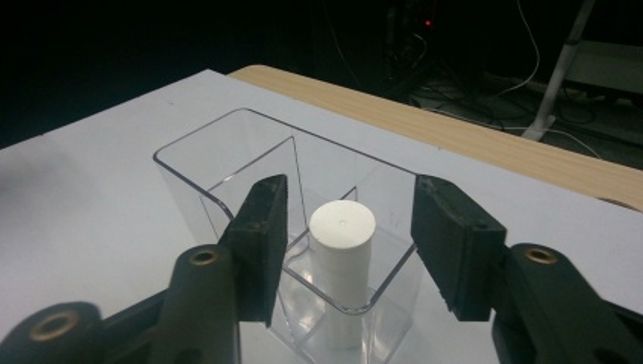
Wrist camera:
**How much is the distance from the white cylinder at (343, 251) to the spot at pixel (141, 285)? Report lengths in centimeters.**
The real-world distance between the white cylinder at (343, 251) and the spot at pixel (141, 285) is approximately 18.1 centimeters.

**How far apart, point to point, are the spot at pixel (141, 217) and the spot at pixel (40, 153)? Report lengths in centimeters.**
The Euclidean distance from the spot at pixel (141, 217) to the spot at pixel (40, 153) measures 19.9 centimeters.

**Estimate depth: the spot at pixel (141, 217). Report lengths in centimeters.**
The range from the camera to the spot at pixel (141, 217) is 27.6 centimeters.

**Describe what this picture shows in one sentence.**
Two black gripper fingers are positioned on either side of a white cylinder at a clear, divided plastic container on a white surface, with cables in the dark background.

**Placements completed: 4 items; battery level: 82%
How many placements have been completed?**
4 items have been placed so far.

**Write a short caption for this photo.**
A robot gripper reaches for a white cylinder at a clear divided container.

**Assess if the white cylinder at (343, 251) is at a larger distance from the camera than the spot at pixel (40, 153).**
No

